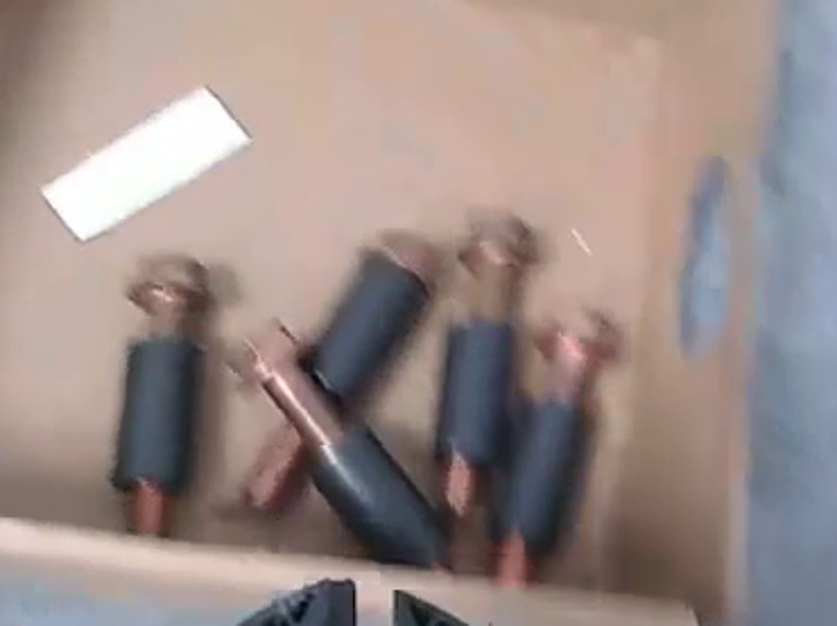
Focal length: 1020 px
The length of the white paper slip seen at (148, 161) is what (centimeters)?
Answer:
5.3 centimeters.
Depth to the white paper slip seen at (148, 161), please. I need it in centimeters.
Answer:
26.7 centimeters.
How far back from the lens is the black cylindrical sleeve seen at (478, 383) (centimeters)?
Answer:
24.0 centimeters.
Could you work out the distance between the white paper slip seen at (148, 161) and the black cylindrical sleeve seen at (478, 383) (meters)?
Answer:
0.108 meters.
